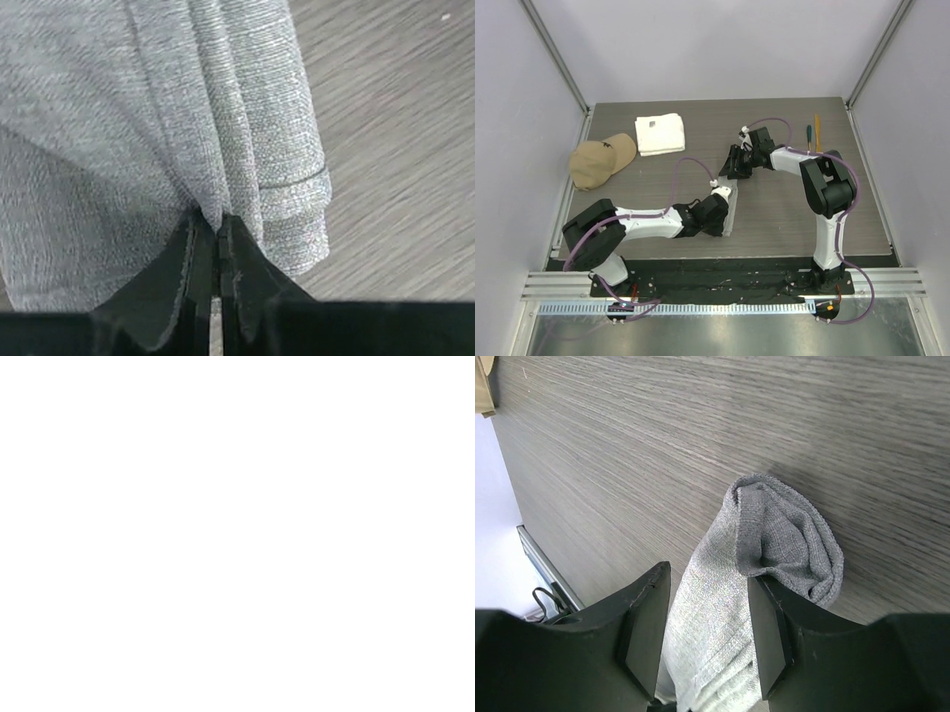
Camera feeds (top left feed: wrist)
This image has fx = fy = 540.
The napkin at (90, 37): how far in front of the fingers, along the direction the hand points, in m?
0.029 metres
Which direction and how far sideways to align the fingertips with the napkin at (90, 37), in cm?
left 3.0 centimetres
